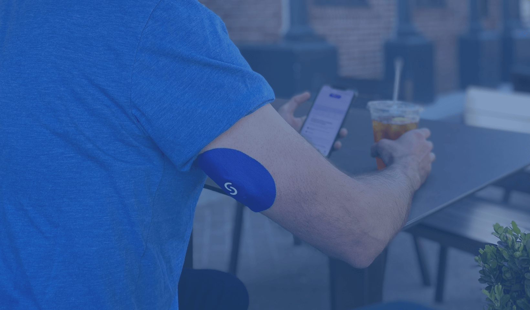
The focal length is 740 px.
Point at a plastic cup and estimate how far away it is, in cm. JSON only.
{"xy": [393, 120], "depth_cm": 130.8}
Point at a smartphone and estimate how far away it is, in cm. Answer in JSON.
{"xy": [327, 117], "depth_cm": 144.0}
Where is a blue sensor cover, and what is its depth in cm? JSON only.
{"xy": [240, 177], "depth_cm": 95.4}
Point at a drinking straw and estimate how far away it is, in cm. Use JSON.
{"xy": [397, 77], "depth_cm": 139.3}
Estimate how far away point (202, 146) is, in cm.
92.1
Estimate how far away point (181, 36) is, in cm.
90.8
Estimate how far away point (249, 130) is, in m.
0.942
